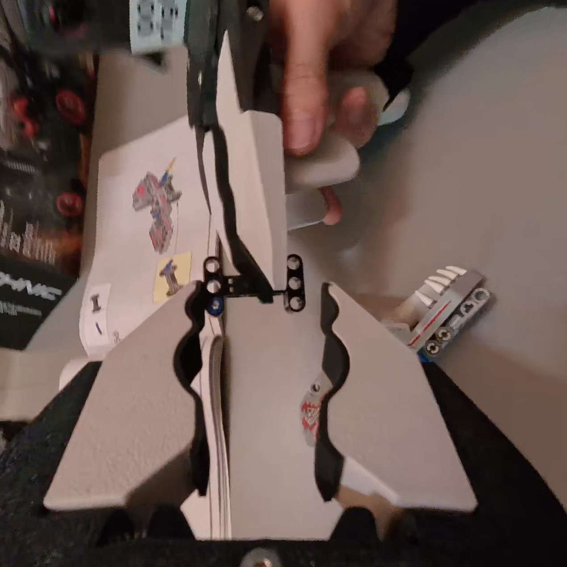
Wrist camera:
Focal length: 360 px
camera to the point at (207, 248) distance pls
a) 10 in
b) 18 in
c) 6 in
a) 10 in
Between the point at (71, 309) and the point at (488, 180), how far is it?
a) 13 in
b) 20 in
a) 13 in
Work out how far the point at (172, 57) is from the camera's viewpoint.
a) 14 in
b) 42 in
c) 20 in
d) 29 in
a) 14 in
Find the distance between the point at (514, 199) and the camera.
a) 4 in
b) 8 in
b) 8 in
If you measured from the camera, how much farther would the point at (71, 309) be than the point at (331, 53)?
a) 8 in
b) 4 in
b) 4 in
